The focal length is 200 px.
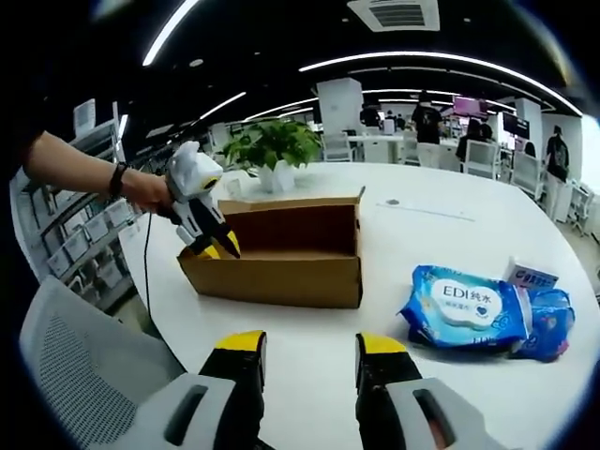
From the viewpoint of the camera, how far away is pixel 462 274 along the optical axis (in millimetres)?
218

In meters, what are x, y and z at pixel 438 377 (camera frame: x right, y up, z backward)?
(0.141, -0.150, -0.144)

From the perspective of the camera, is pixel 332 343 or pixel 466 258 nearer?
pixel 332 343

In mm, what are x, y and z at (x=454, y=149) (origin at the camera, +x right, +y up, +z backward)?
(2068, 1304, -2053)

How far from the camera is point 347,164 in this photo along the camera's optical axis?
1.094 meters

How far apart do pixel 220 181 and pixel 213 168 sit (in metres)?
1.263

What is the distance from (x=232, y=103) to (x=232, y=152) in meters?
5.869

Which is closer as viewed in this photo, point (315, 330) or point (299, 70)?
point (315, 330)

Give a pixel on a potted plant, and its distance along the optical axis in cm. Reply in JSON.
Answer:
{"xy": [272, 150], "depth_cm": 62.6}

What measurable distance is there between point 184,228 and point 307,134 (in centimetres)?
61.8

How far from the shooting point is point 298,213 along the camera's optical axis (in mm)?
367

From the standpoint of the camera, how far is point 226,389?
0.049 metres

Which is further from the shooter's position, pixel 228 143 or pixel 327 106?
pixel 327 106

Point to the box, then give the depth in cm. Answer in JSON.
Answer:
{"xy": [281, 272], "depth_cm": 24.3}

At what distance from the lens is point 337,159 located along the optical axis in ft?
10.568

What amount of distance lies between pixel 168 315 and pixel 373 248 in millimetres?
415

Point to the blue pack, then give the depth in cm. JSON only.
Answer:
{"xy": [469, 309], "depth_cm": 16.9}

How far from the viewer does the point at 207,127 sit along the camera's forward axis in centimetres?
485.9

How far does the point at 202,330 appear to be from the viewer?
25.4cm

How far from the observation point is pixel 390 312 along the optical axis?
0.240 meters
